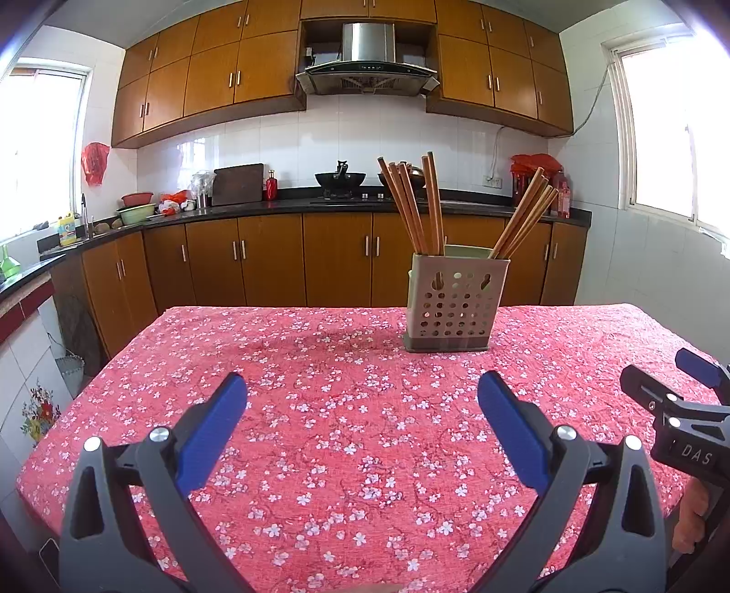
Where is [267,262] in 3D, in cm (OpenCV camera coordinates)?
(-52.7, -19.3, 147.8)

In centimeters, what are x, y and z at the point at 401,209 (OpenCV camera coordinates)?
(4.1, -9.6, 29.2)

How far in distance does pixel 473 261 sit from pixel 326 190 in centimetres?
147.0

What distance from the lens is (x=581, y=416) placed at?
0.23 meters

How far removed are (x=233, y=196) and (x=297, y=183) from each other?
0.47 meters

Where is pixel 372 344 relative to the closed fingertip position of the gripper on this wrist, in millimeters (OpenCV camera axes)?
(13, 31, 264)

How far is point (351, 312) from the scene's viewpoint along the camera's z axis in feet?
1.62

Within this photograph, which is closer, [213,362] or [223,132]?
[213,362]

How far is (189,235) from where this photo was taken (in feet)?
4.58

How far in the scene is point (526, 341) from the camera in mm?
398

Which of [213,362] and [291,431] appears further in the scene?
[213,362]

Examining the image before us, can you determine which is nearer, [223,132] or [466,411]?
[466,411]

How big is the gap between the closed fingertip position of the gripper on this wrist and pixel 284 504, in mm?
141

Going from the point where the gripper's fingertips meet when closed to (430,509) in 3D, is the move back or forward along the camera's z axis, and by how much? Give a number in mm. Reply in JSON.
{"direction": "forward", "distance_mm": 34}

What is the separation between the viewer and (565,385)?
0.29 metres

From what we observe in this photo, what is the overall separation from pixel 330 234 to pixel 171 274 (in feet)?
3.48

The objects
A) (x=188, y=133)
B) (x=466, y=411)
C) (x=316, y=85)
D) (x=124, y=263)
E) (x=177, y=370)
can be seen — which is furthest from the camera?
(x=188, y=133)

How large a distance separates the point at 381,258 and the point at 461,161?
1059 millimetres

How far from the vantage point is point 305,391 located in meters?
0.30

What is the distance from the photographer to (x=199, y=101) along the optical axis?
1256 mm

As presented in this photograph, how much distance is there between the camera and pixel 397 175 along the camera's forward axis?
0.26 metres

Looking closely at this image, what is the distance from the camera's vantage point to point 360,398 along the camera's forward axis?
0.950 ft

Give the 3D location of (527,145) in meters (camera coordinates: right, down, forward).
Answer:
(1.333, -1.234, 1.739)

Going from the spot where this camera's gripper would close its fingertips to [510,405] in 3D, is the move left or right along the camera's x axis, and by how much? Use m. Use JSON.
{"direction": "right", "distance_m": 0.051}

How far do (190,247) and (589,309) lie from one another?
184.8 cm

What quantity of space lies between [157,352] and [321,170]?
1766mm

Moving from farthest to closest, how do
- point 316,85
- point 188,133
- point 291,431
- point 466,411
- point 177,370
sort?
point 188,133
point 316,85
point 177,370
point 466,411
point 291,431
